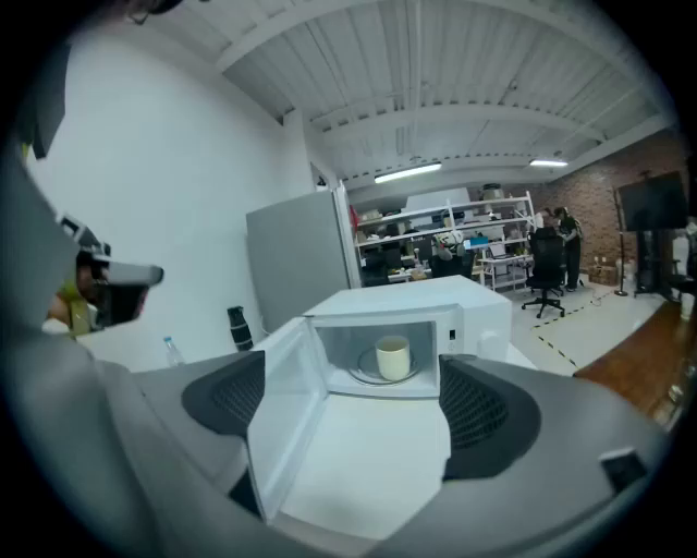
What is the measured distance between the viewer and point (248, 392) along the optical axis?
60 millimetres

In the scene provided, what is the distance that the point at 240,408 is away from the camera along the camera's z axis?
0.171ft

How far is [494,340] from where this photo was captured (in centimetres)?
21.9

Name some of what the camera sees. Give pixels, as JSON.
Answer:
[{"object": "glass turntable", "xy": [370, 377]}, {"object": "microwave", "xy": [436, 311]}]
